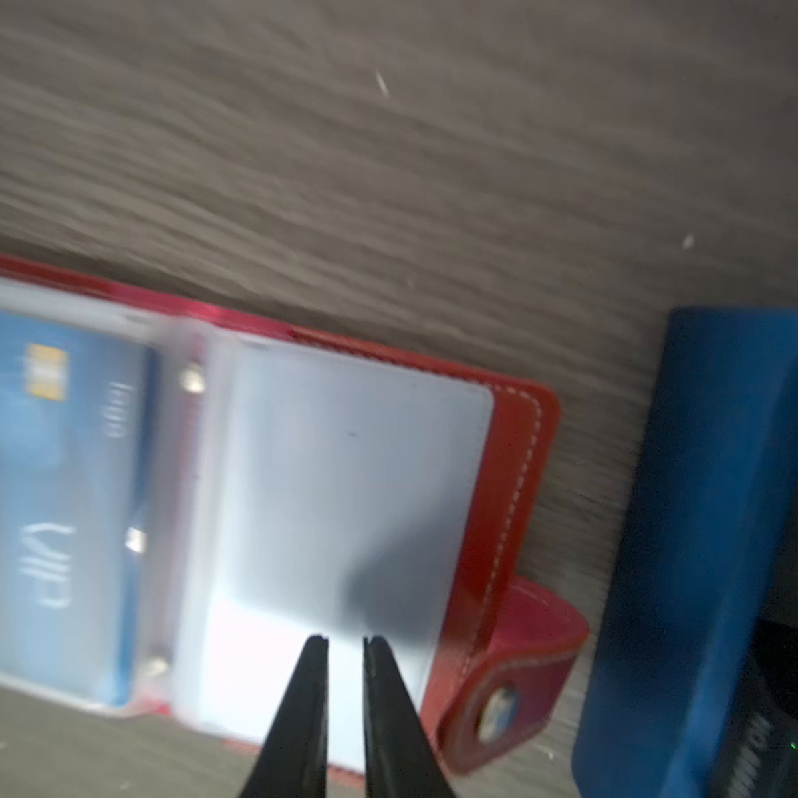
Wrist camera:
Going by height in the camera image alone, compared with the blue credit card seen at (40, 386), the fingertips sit lower.
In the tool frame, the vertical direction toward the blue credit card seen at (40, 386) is up.
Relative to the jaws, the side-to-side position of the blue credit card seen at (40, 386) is 6.5 cm to the left.
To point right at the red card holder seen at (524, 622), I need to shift 3.8 cm to the right and 0.4 cm up.
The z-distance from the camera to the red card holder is 9.7 cm.
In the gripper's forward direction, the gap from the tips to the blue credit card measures 2.6 cm.
